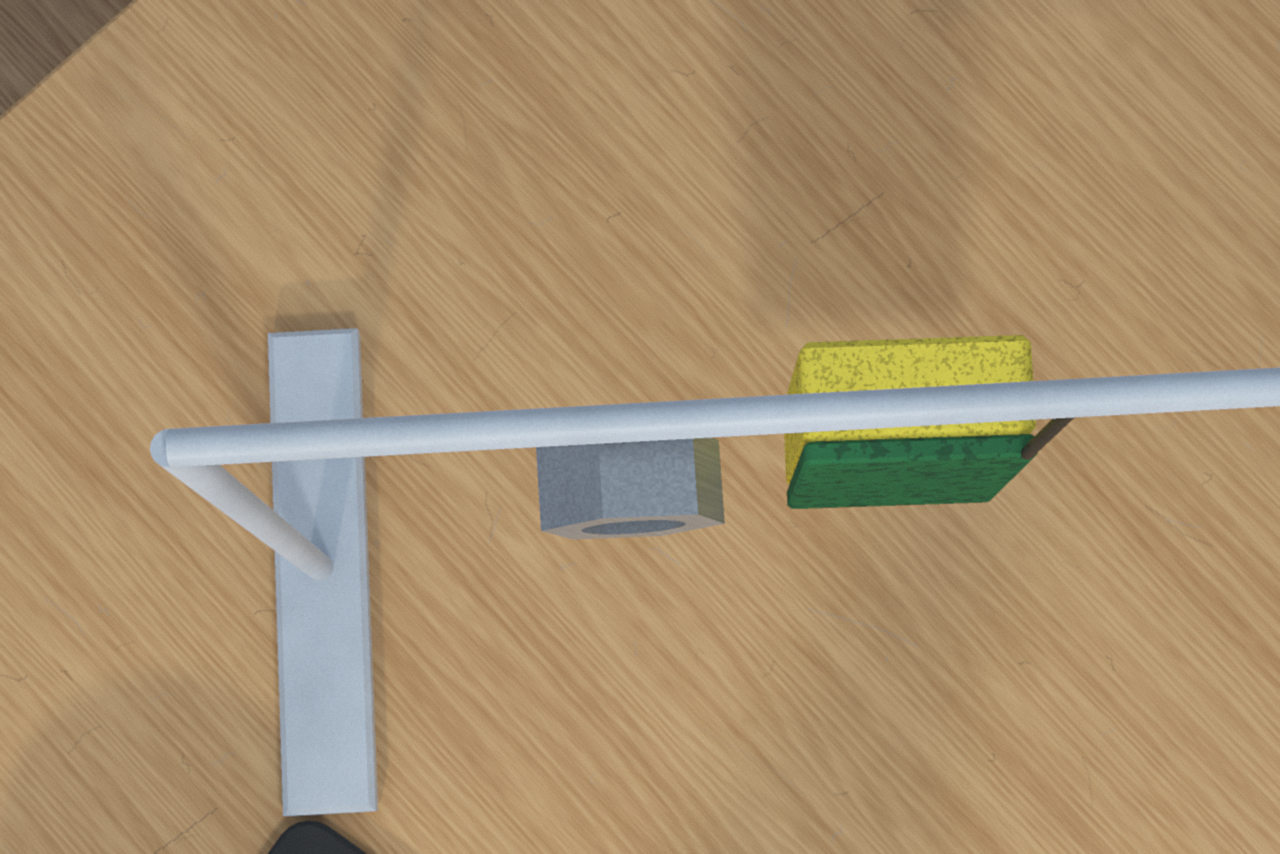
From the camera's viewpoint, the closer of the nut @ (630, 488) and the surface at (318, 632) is the nut @ (630, 488).
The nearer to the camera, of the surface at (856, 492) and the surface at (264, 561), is the surface at (856, 492).
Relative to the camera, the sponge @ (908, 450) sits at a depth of 629 mm.
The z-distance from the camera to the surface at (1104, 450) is 819 mm.
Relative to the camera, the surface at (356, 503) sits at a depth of 804 mm.
